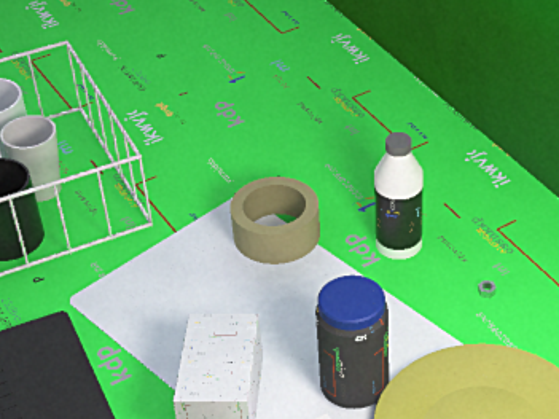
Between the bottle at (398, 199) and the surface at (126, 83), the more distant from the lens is the surface at (126, 83).
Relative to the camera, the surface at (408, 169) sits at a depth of 1.52 m.
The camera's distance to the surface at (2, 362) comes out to 1.50 m.
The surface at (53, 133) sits 1.68 m from the camera.
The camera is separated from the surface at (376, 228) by 1.60 m.
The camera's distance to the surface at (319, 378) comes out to 1.46 m.
